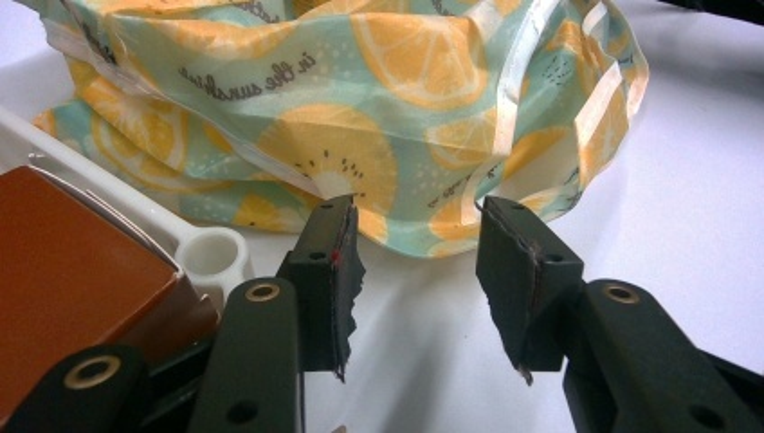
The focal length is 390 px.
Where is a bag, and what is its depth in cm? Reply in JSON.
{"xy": [361, 109], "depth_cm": 9.4}
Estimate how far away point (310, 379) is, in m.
0.111
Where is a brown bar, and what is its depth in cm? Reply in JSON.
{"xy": [72, 262], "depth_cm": 6.0}
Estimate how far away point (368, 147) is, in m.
0.096
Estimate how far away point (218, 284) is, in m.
0.080
